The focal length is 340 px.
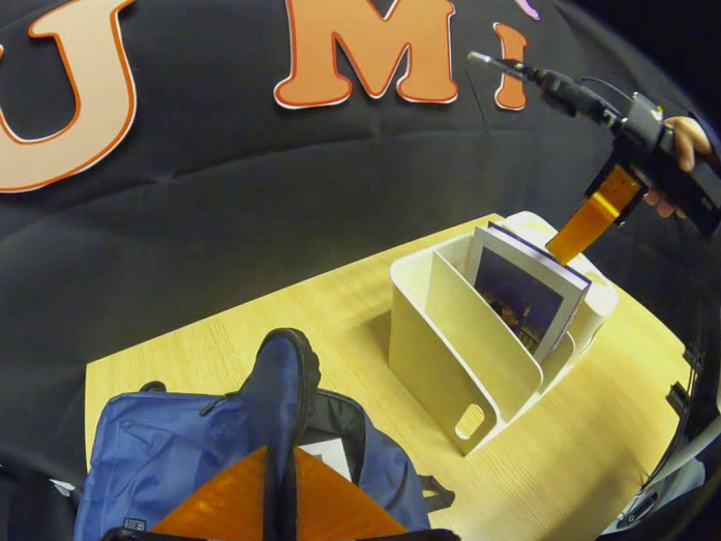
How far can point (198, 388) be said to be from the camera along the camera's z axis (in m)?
0.473

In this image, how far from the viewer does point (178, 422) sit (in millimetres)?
303

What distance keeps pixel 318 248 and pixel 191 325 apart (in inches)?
12.21

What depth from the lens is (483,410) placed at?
318 millimetres

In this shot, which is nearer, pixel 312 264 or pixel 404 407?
pixel 404 407

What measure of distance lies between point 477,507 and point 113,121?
72.7 cm

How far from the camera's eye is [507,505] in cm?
31.1

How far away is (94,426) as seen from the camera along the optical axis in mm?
380

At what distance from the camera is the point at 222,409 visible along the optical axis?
335 millimetres

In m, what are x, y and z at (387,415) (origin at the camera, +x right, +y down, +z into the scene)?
(0.050, 0.235, 0.443)

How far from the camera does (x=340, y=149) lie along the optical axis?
1.694ft

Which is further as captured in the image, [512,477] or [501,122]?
[501,122]

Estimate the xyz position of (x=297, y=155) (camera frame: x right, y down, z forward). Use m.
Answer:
(-0.086, -0.204, 0.480)

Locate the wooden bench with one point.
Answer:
(541, 476)

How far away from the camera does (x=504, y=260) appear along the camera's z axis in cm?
41.0

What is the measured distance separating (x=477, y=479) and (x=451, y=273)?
321mm

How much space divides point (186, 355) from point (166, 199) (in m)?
0.330

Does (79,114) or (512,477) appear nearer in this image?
(79,114)
